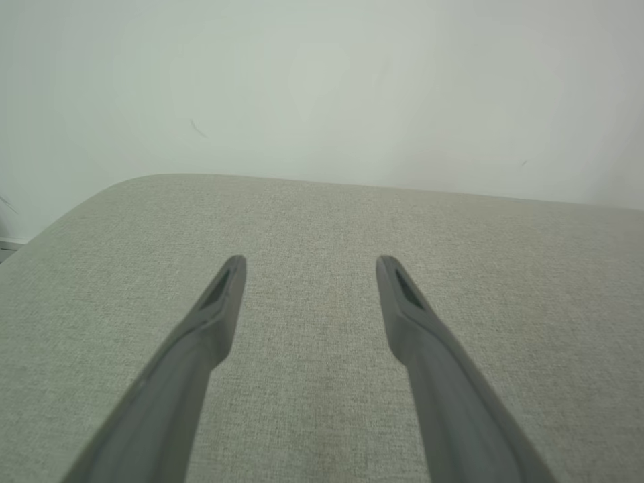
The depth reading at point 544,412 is 0.175 meters.
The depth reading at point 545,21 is 0.437 meters.
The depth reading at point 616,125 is 0.512 meters.
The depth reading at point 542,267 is 0.273 meters.
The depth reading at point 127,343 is 0.193 meters.
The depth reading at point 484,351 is 0.202 meters.
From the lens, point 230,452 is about 0.152 meters away.
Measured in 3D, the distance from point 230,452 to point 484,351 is 0.152 meters.
